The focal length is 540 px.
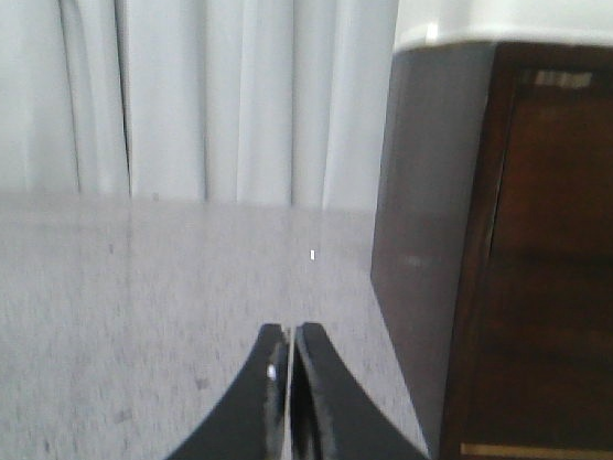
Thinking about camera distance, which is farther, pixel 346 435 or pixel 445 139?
pixel 445 139

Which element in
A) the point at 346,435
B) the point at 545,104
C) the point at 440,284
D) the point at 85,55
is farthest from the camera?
the point at 85,55

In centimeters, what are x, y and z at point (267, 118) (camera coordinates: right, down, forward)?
(-5.4, -15.5, 74.8)

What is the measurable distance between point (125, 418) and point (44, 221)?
0.414m

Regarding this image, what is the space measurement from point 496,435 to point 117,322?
0.280m

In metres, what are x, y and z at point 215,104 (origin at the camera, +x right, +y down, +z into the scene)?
(-0.127, -0.175, 0.749)

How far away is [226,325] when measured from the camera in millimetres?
428

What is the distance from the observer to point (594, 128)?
0.792ft

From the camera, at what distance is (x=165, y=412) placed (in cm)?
32.3

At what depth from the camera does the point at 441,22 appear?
304 mm

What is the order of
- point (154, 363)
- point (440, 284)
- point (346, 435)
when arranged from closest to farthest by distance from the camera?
point (346, 435) < point (440, 284) < point (154, 363)

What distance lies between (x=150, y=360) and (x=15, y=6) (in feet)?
1.869

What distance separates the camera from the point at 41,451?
0.287m

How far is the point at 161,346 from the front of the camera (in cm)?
39.1

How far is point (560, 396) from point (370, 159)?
20.44 inches

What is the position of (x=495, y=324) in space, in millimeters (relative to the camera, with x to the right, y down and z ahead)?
(91, 46, 270)

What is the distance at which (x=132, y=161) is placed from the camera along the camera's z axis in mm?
759

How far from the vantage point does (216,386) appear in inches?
13.73

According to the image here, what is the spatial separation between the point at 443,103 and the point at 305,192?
0.496 meters

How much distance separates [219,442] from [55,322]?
39.3 cm

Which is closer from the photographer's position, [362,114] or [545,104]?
[545,104]

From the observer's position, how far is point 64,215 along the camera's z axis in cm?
67.5
